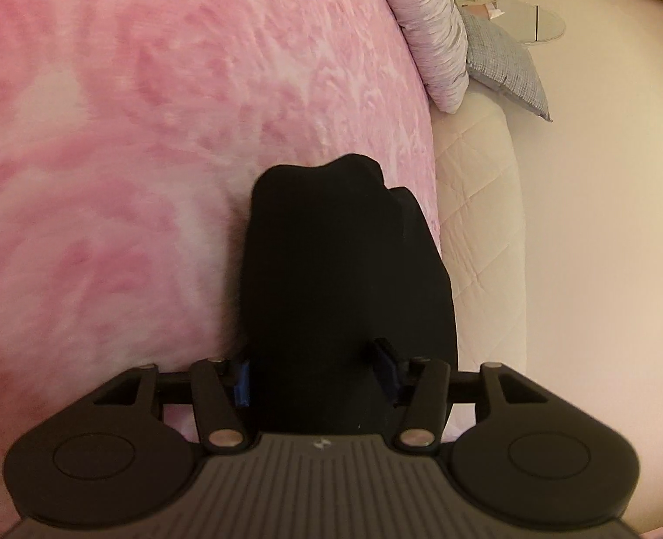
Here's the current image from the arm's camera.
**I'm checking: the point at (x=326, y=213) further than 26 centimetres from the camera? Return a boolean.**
False

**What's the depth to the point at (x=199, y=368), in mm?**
91 millimetres.

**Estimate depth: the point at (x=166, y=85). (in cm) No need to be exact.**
10 centimetres.

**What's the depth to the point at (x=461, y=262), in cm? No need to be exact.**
81 centimetres.

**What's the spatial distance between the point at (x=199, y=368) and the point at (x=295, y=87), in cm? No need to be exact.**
20 centimetres.

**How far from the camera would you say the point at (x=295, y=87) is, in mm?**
208 millimetres.

